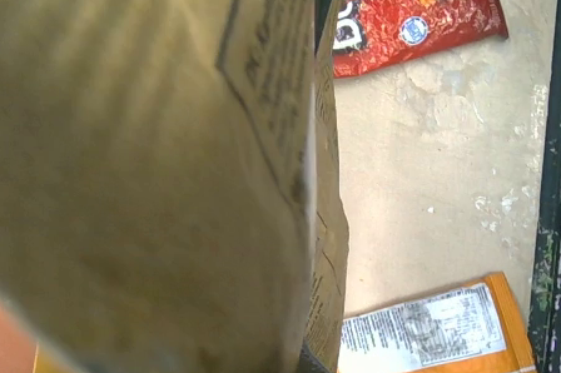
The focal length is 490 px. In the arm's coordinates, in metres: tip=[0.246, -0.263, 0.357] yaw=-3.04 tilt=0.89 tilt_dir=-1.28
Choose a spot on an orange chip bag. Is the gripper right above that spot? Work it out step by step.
Orange chip bag: at (442, 361)
Where the gripper would land: (347, 279)
Gap right in the image ≈ 0.087 m
Gap up in the image ≈ -0.072 m
Image right, in the arm's axes = (cos(yaw), sin(yaw)) = (cos(-3.04), sin(-3.04)) = (-0.995, -0.101)
Image up, in the arm's axes = (-sin(yaw), cos(yaw)) = (0.101, -0.995)
Move = gap right · image right + gap up · image up = 0.087 · (-0.995, -0.101) + (-0.072) · (0.101, -0.995) = (-0.094, 0.063) m
Target = tip + move = (0.246, -0.263) + (-0.094, 0.063) = (0.152, -0.200) m
Distance to move = √((-0.094)² + 0.063²) = 0.113 m
Lined up (within 0.02 m)? 0.113 ≥ 0.02, so no
